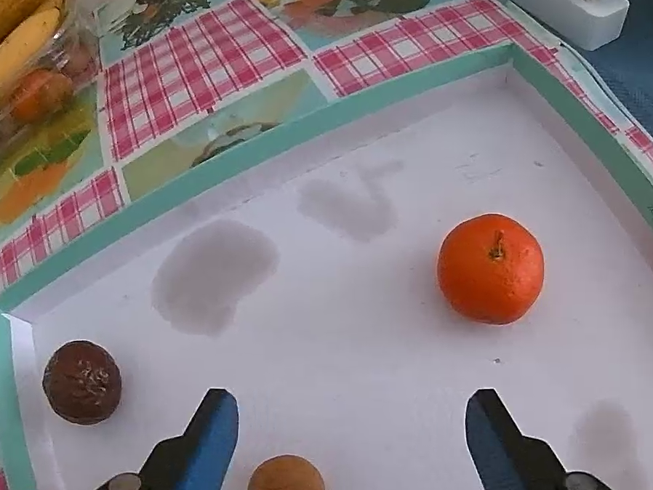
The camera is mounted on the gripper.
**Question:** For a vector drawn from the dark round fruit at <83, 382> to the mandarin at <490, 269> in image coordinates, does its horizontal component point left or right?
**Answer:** Right

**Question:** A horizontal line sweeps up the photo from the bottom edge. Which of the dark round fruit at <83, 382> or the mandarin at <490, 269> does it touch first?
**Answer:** The dark round fruit

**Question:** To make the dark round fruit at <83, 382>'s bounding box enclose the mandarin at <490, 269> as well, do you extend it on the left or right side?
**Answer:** Right

